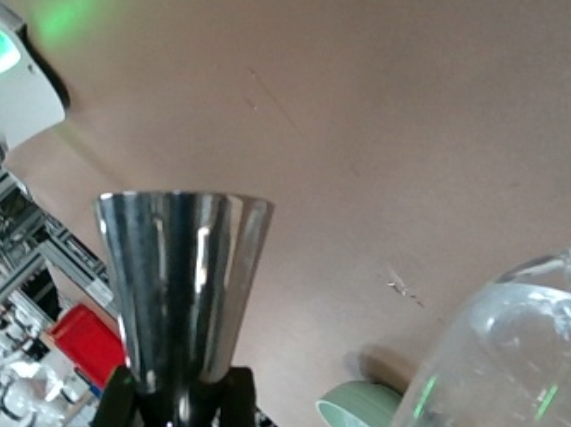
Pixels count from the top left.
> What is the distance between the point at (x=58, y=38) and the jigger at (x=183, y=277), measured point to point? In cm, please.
Approximately 55.8 cm.
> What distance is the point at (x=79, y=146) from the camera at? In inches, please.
Looks like 33.8 in.
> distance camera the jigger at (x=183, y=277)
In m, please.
Estimated at 0.141 m.
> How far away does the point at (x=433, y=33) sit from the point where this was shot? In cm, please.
31.4 cm.
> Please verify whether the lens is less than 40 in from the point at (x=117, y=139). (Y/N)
Y
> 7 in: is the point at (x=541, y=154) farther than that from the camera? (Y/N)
Y
